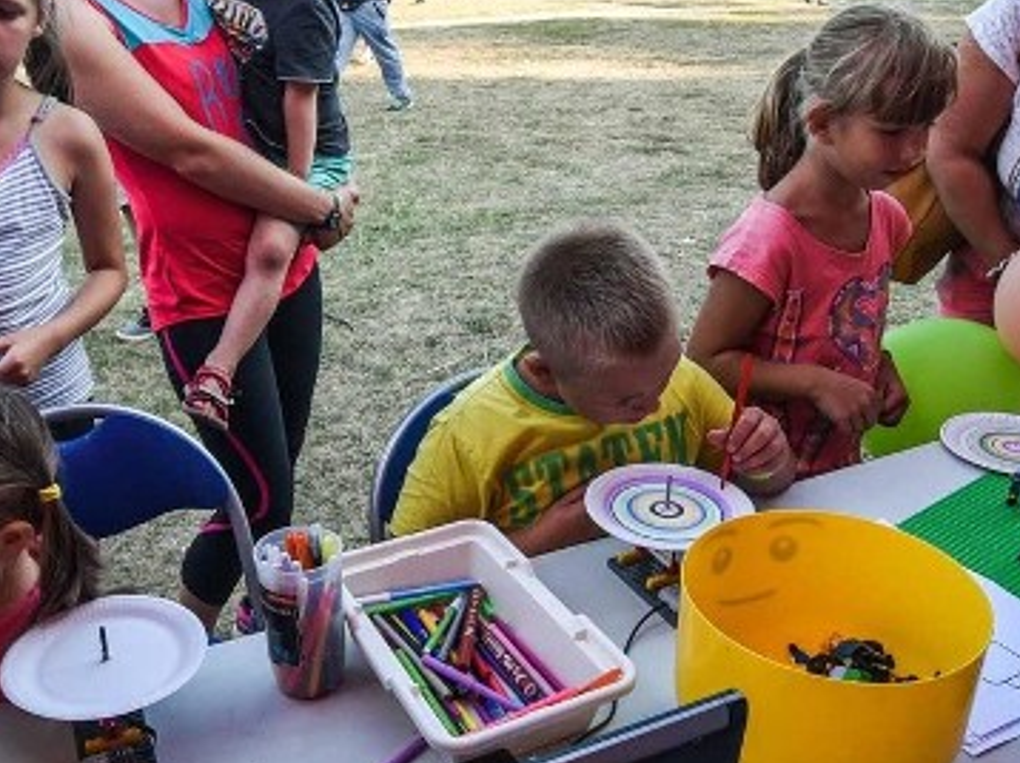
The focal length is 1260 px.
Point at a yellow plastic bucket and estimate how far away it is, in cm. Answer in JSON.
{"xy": [813, 610], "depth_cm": 101.3}
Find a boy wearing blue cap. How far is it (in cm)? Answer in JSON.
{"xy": [272, 69], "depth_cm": 167.6}
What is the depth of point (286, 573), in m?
0.962
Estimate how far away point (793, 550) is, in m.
1.001
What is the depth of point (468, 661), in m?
0.998
